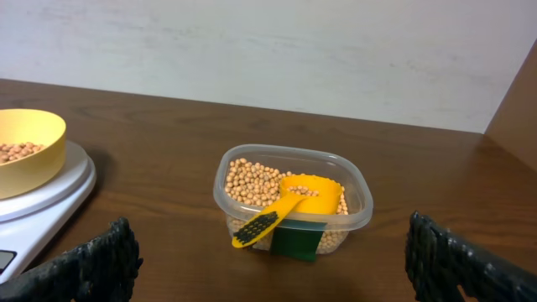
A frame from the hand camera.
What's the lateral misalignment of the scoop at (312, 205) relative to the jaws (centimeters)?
4.4 cm right
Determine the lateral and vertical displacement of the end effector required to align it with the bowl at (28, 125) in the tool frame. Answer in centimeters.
27.4 cm left, then 3.2 cm down
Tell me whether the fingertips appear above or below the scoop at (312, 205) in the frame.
below
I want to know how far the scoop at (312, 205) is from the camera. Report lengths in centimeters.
26.4 cm
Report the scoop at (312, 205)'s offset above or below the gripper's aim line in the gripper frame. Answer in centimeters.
8.7 cm down
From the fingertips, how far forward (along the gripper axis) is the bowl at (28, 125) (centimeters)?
21.9 cm
